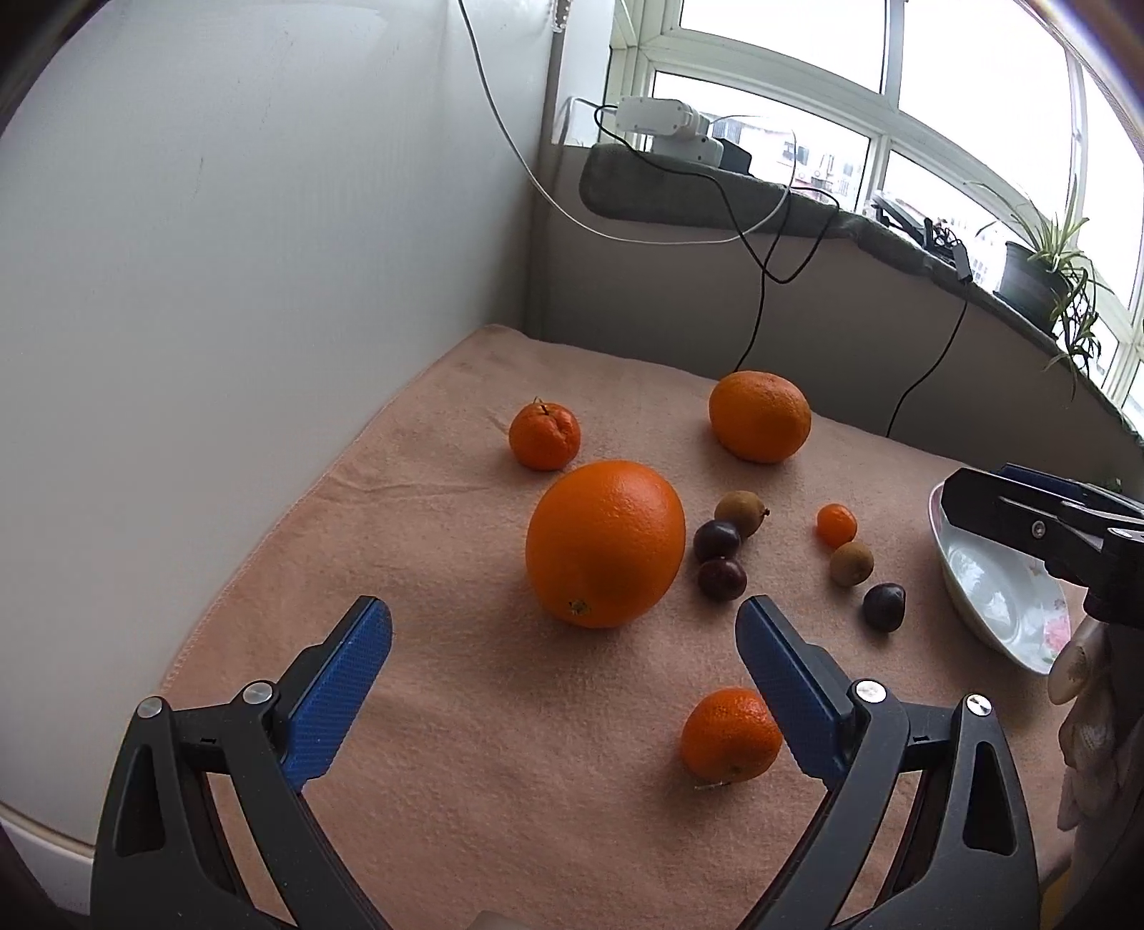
**How far is the large orange at (605, 544) from where the picture was taken? Report lengths in mm.**
about 153 millimetres

**Could you tell me the width of the large orange at (605, 544)? Report lengths in mm.**
about 62 millimetres

**Along the viewing direction, how far away is the dark round plum at (721, 576)? Report lengths in mm.**
about 189 millimetres

